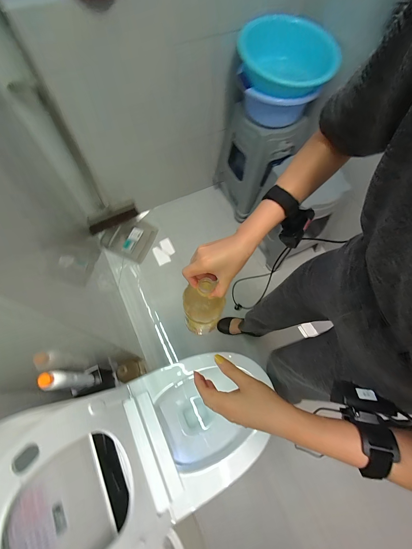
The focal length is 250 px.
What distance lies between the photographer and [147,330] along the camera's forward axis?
53.33 inches

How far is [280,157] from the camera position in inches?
45.75

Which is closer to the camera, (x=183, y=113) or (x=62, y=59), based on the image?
(x=62, y=59)

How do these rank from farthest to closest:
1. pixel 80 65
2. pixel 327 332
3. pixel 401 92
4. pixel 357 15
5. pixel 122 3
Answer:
pixel 357 15
pixel 80 65
pixel 122 3
pixel 327 332
pixel 401 92

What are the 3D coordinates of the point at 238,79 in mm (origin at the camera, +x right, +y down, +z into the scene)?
(131, -781, 983)

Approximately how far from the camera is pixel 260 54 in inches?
36.74

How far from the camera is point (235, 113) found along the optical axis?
1125mm

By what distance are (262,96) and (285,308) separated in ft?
2.671

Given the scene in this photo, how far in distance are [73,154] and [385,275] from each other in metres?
1.262

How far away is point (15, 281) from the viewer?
1.130m

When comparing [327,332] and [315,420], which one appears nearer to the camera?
[315,420]

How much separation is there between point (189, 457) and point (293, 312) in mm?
578

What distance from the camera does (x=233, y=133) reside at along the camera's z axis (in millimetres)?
1193

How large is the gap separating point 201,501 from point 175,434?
217 mm

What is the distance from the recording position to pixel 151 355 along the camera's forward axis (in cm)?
130.1

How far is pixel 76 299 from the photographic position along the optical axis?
4.155 ft

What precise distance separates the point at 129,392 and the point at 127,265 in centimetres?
82.9

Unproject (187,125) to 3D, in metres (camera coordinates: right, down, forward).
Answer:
(-0.095, -0.759, 1.245)

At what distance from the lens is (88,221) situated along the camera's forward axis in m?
1.190

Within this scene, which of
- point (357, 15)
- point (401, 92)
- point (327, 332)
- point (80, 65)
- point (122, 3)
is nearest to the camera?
point (401, 92)

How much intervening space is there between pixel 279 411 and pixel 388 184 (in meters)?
0.296

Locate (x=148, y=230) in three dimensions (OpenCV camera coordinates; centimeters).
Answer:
(-34.1, -25.7, 144.5)

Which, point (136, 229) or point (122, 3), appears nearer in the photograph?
point (122, 3)
